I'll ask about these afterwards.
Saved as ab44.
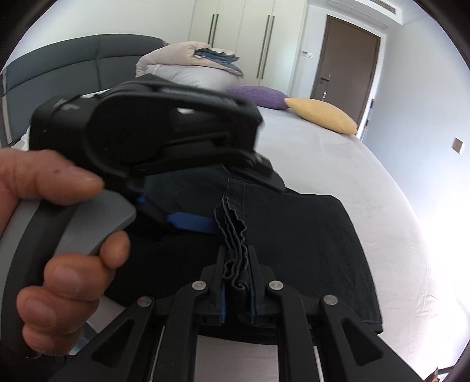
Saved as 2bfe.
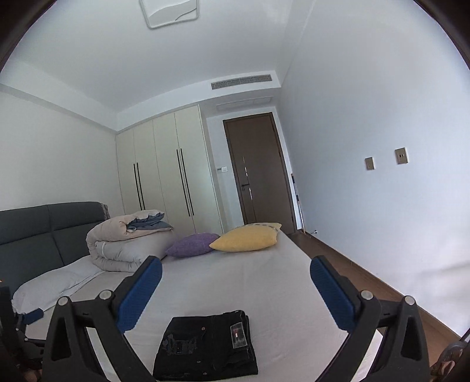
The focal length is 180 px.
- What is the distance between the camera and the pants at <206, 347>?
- roughly 369 millimeters
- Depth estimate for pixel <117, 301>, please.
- roughly 65 millimeters
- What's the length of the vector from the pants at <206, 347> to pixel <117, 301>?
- roughly 453 millimeters
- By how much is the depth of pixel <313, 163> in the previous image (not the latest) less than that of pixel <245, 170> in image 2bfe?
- 2526 millimeters
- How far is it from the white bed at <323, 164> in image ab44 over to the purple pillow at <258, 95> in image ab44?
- roughly 870 millimeters
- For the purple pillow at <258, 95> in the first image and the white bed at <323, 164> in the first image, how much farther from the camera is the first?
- roughly 609 millimeters
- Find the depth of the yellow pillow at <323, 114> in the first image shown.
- roughly 867 millimeters
